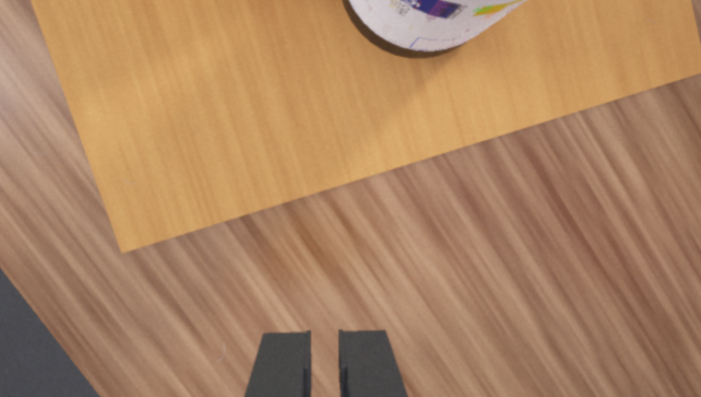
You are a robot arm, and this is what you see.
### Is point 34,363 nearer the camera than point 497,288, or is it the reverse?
Point 497,288.

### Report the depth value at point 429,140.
About 18.5 centimeters.

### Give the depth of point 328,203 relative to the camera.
About 18.5 centimeters.

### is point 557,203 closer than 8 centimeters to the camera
No.

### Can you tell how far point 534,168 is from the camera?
About 19.2 centimeters.

